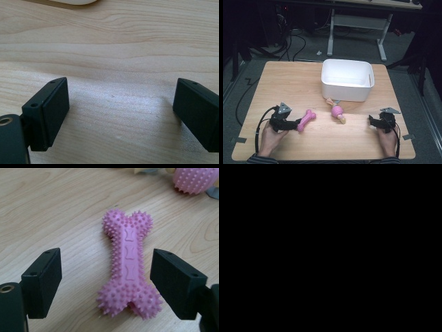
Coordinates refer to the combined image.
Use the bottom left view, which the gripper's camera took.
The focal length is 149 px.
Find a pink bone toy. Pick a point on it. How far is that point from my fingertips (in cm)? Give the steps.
Where the fingertips would meet: at (105, 259), depth: about 11.4 cm
Pink bone toy: at (127, 267), depth: about 13.9 cm
Forward = object depth - fingertip depth = 13.9 - 11.4 = 2.5 cm
Right of the fingertips: about 2.3 cm
Down from the fingertips: about 0.9 cm
Straight-line distance = sqrt(forward^2 + right^2 + down^2) = sqrt(2.5^2 + 2.3^2 + 0.9^2) = 3.5 cm
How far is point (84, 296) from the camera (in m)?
0.155
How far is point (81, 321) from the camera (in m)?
0.145
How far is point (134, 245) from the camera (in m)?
0.150
